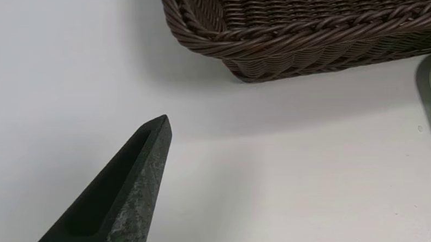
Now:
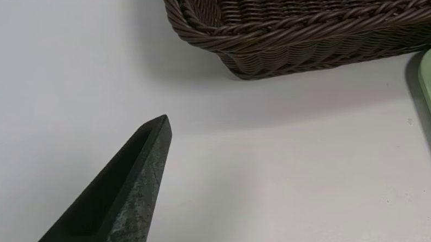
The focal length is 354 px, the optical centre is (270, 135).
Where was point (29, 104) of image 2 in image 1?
[22, 106]
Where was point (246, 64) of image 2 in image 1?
[250, 68]
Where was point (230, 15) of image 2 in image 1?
[233, 13]
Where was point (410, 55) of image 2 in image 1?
[421, 58]
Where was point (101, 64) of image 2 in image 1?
[98, 64]
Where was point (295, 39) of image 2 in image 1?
[302, 45]
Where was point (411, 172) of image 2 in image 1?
[421, 183]
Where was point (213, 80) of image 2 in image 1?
[214, 82]
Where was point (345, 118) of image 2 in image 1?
[352, 125]
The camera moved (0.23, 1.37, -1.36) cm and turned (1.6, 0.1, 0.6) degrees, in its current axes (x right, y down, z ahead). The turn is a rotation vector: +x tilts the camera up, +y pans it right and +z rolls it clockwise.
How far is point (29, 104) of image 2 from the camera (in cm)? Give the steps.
Same point in image 1: (22, 106)
Lens distortion: small
Corrected for the turn = (22, 106) rotated by (-1.6, -0.1, -0.6) degrees = (21, 119)
Disparity in y = 119 − 104 = 15 px
Pixels from centre = 119 − 135 = -16 px
Depth = (focal length × move down − pixels from centre × move ahead) / disparity = (354 × 1.37 − (-16) × (-1.36)) / 15 = (484.98 − 21.76) / 15 = 463.22 / 15 = 30.9 cm
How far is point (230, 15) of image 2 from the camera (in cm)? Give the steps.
Same point in image 1: (233, 13)
Lens distortion: small
Corrected for the turn = (233, 13) rotated by (-1.6, -0.1, -0.6) degrees = (232, 24)
Disparity in y = 24 − 15 = 9 px, too small to triangulate
Depth ≈ 34.2 cm
